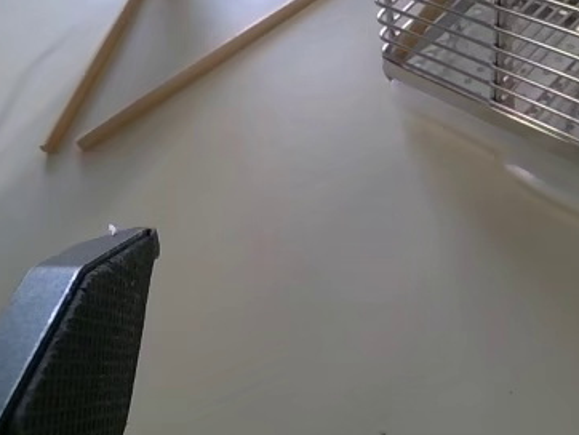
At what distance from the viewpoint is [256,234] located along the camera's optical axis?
0.976 feet

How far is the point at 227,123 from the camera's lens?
34.8cm

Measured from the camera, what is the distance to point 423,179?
29.5 cm

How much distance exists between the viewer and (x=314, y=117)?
13.25 inches

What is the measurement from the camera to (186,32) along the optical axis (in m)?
0.406

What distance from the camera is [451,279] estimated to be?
261 millimetres

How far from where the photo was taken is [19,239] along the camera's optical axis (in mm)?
333

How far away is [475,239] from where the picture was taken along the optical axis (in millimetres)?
270

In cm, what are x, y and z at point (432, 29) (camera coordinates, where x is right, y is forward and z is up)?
(6.9, 30.4, 9.1)

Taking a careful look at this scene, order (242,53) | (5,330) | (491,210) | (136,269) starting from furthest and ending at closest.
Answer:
(242,53) > (491,210) > (136,269) > (5,330)

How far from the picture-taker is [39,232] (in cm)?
33.2

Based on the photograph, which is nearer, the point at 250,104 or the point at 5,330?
the point at 5,330

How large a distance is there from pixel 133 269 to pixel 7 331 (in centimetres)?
2.6

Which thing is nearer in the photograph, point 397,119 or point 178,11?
point 397,119

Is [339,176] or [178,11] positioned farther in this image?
[178,11]

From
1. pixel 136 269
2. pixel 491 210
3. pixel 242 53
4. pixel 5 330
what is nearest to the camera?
pixel 5 330

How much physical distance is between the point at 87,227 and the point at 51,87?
0.417ft

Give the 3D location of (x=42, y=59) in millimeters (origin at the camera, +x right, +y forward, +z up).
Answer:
(-168, 422, 107)

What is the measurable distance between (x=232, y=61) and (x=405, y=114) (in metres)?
0.116

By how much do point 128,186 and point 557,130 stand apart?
213 mm

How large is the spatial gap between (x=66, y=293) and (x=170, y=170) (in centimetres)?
26.9

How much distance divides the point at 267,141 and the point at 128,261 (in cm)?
24.8

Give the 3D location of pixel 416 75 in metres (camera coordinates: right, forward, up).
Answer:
(0.064, 0.315, 0.071)
